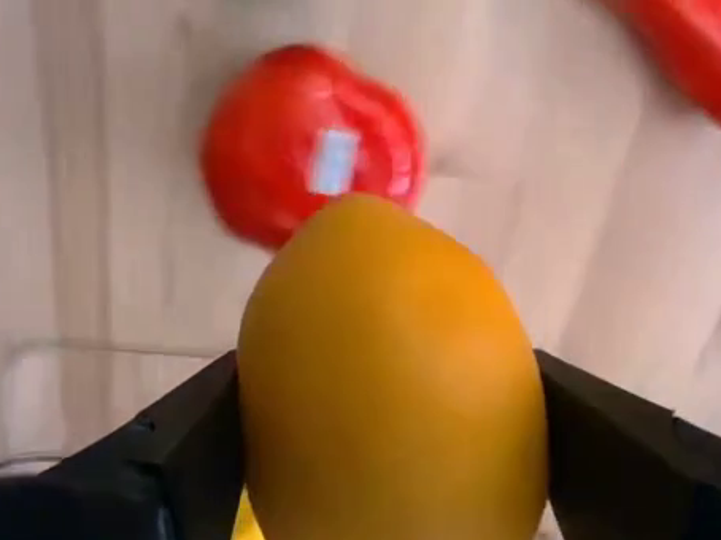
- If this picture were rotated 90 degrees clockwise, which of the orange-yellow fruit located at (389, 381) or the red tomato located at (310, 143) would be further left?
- The orange-yellow fruit
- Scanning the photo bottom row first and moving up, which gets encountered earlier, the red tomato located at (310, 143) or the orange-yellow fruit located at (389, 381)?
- The orange-yellow fruit
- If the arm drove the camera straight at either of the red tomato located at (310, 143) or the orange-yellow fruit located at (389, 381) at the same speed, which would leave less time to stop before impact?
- The orange-yellow fruit
